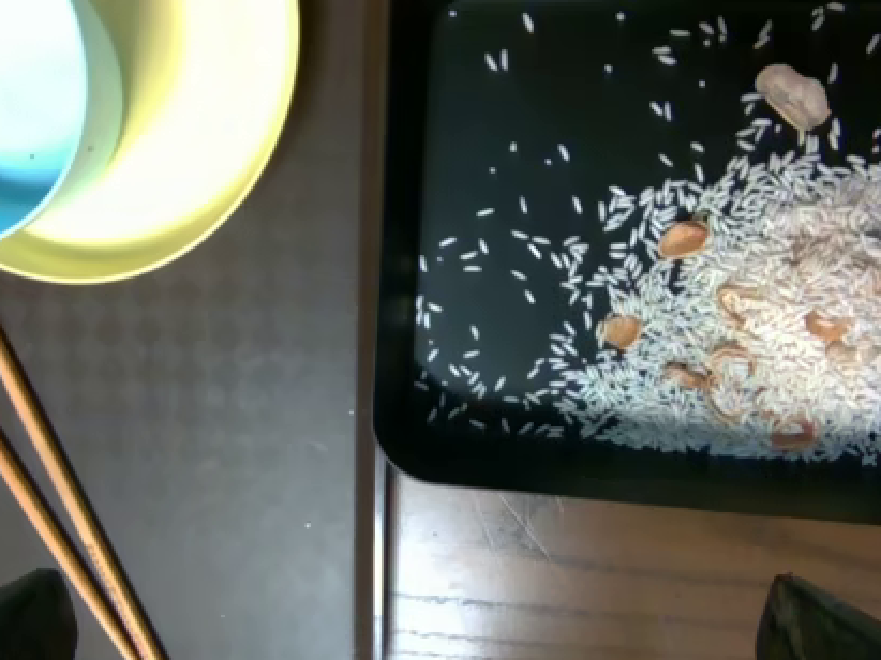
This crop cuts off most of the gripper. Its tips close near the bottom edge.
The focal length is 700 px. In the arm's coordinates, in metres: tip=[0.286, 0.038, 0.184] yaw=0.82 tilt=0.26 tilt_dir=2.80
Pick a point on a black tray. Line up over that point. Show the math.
Black tray: at (464, 108)
Spot straight below the gripper: (460, 377)
Error right in the picture ≈ -0.001 m
Error up in the picture ≈ 0.105 m
Picture right, in the arm's axes = (cos(yaw), sin(yaw)) = (cos(0.82), sin(0.82)) = (0.682, 0.731)
Picture up, in the arm's axes = (-sin(yaw), cos(yaw)) = (-0.731, 0.682)
Move = error right * picture right + error up * picture up = -0.001 * (0.682, 0.731) + 0.105 * (-0.731, 0.682) = (-0.077, 0.071) m
Target = tip + move = (0.286, 0.038) + (-0.077, 0.071) = (0.209, 0.109) m
Length of the move = sqrt((-0.077)^2 + 0.071^2) = 0.105 m
Already lined up (within 0.02 m)? 0.105 >= 0.02, so no
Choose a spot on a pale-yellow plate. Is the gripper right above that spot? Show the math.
Pale-yellow plate: at (206, 48)
Spot straight below the gripper: (460, 377)
Error right in the picture ≈ -0.099 m
Error up in the picture ≈ 0.127 m
Picture right, in the arm's axes = (cos(yaw), sin(yaw)) = (cos(0.82), sin(0.82)) = (0.682, 0.731)
Picture up, in the arm's axes = (-sin(yaw), cos(yaw)) = (-0.731, 0.682)
Move = error right * picture right + error up * picture up = -0.099 * (0.682, 0.731) + 0.127 * (-0.731, 0.682) = (-0.160, 0.014) m
Target = tip + move = (0.286, 0.038) + (-0.160, 0.014) = (0.126, 0.052) m
Length of the move = sqrt((-0.160)^2 + 0.014^2) = 0.161 m
Lined up (within 0.02 m)? 0.161 >= 0.02, so no
